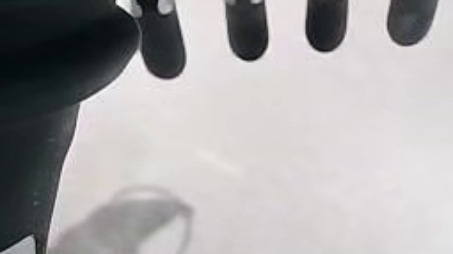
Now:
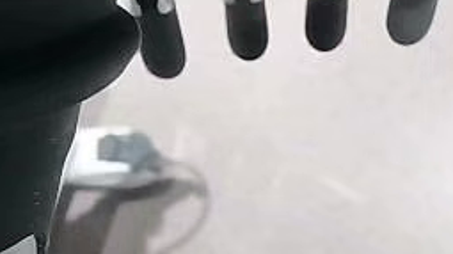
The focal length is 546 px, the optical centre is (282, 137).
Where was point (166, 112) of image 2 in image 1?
hidden
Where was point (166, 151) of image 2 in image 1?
hidden
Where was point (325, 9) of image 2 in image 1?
on the gripper
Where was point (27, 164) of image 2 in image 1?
on the gripper
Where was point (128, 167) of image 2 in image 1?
out of view
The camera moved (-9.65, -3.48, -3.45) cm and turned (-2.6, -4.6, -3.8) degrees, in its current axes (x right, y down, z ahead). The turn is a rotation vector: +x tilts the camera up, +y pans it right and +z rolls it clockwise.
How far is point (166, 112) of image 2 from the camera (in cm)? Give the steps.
Same point in image 1: hidden, so can't triangulate
Depth by eye ≈ 72.7 cm
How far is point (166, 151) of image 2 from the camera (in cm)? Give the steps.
Same point in image 1: hidden, so can't triangulate
Depth by eye ≈ 72.2 cm
